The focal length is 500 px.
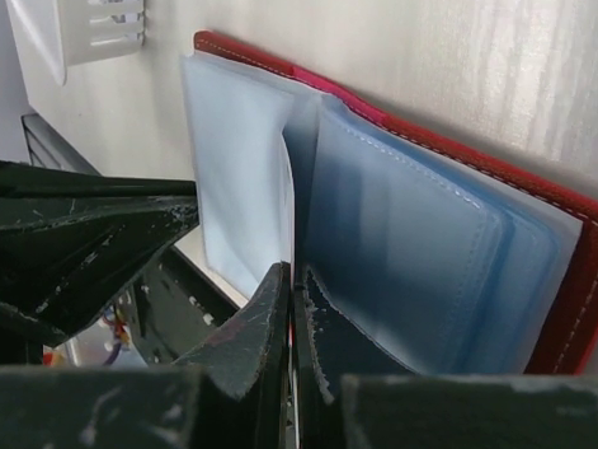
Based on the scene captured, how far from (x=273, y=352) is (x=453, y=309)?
4.5cm

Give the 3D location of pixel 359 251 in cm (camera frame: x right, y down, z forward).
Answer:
(1.6, 0.7, 13.3)

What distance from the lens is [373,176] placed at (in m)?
0.119

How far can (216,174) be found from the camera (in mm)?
186

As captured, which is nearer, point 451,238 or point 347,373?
point 347,373

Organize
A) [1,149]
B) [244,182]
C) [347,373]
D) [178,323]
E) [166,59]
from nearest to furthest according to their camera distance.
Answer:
1. [347,373]
2. [244,182]
3. [166,59]
4. [178,323]
5. [1,149]

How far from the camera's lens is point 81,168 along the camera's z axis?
43.7cm

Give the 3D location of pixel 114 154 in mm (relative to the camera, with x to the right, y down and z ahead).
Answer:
(-123, -47, 332)

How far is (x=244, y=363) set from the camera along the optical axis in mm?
77

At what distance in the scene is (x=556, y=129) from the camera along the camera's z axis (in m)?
0.089

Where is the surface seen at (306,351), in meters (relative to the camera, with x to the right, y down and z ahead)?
(0.001, 0.021, 0.084)

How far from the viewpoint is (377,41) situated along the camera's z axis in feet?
0.387

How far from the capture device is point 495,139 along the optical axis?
100mm

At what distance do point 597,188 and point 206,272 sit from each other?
200 mm

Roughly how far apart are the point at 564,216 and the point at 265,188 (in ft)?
0.321

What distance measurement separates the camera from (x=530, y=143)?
9.4 cm

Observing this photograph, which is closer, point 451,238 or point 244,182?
point 451,238

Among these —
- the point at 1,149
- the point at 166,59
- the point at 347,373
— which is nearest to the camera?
the point at 347,373

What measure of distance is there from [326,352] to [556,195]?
5.1 centimetres

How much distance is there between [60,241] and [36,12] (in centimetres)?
14.0

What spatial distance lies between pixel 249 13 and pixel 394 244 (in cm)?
9.2

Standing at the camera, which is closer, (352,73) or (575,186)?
(575,186)

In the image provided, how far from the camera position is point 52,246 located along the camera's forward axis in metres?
0.189
